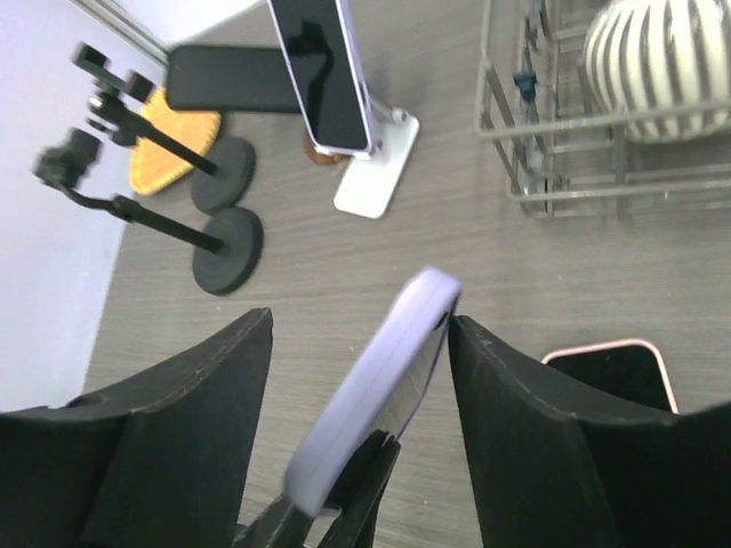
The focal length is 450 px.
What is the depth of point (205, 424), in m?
0.09
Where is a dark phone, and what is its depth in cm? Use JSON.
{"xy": [311, 31], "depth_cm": 34.7}
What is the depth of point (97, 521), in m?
0.06
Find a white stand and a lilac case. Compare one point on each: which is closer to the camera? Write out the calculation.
White stand: at (369, 183), depth ≈ 45.1 cm
Lilac case: at (425, 303), depth ≈ 12.0 cm
Depths: 12.0 < 45.1
Answer: lilac case
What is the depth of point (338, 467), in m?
0.11
